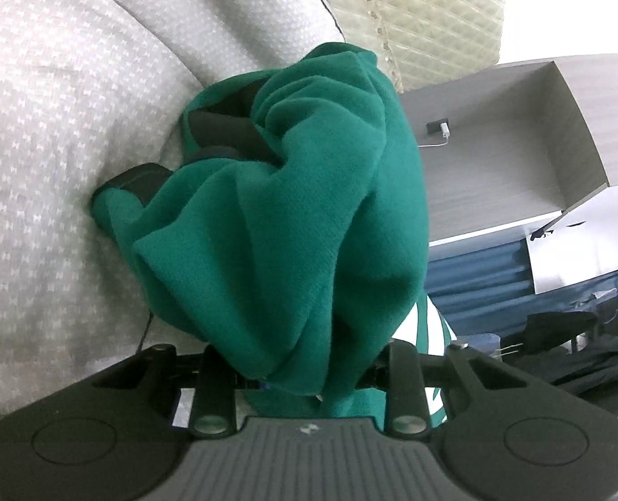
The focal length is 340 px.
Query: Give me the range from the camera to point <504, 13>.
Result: about 57.5cm
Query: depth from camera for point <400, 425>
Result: about 6.1cm
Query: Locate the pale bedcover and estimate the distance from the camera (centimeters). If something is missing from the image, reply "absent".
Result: <34, 145>, 8.0cm
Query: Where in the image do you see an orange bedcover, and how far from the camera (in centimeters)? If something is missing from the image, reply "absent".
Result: absent
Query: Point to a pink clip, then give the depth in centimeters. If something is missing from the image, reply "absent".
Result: absent
